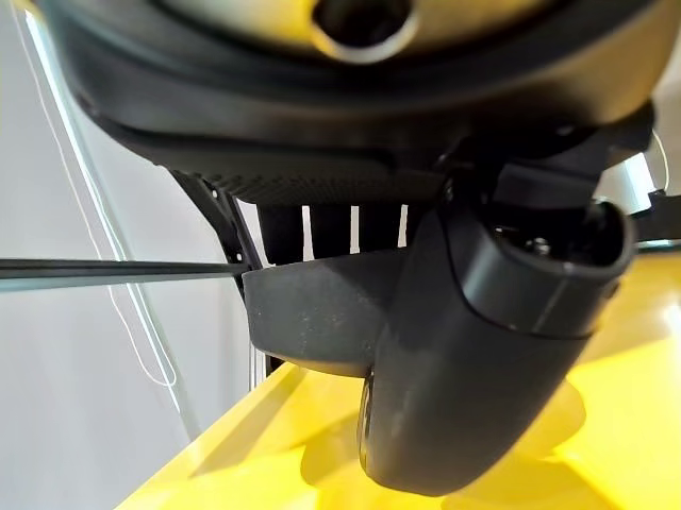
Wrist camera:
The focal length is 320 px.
What is the depth value of the point at (418,458) in mm? Just the number.
77

From this vantage point, how far off is the point at (494,374) in mm? Just the number.
61

Give me the range from the camera to the point at (474,47). I need it in mm. Just the number.
44

please estimate depth for the point at (644,370)
I need it in mm. Just the number.
110

Range to the point at (426,339) in mm? Just the number.
64

